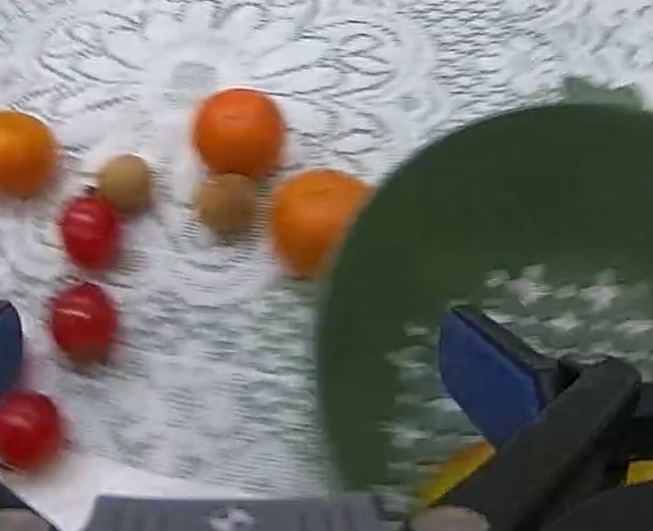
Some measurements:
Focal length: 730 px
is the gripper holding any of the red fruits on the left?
no, none looks gripped
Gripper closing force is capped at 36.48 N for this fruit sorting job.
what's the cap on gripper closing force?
36.48 N
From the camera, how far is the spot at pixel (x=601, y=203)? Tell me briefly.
Roughly 28.2 cm from the viewpoint.
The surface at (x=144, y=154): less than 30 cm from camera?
No.
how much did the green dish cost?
can't tell from a photo
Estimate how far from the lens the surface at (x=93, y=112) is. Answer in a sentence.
Its depth is about 37.4 cm.
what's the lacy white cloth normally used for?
covering a table
